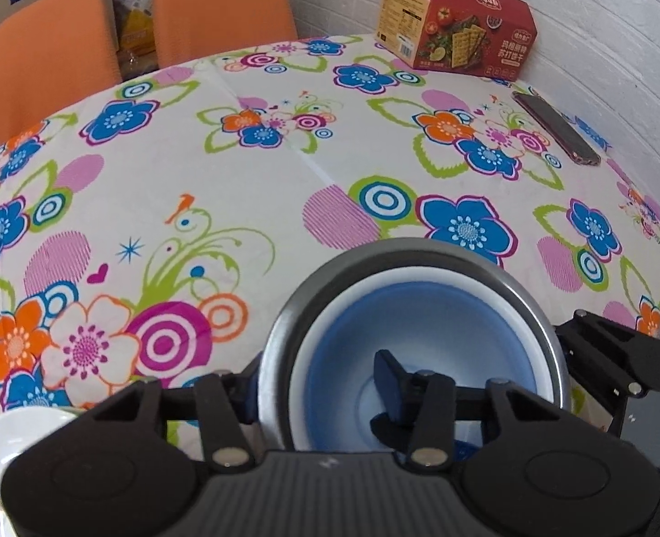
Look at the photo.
the blue bowl at pixel 417,318 depth - 144 mm.
farthest of the dark phone at pixel 555,127 and the floral cloth at pixel 212,164 - The dark phone.
camera range to the steel bowl at pixel 412,250 - 142 mm.
the red cracker box at pixel 455,22 depth from viewpoint - 335 mm.
estimated depth of the surface at 373,260 - 138 mm.
3D dist the red cracker box at pixel 455,22 to the floral cloth at pixel 212,164 - 363 mm.
measured depth of the surface at 435,121 - 315 mm.
lens-to-surface at 211,508 distance - 44 mm.
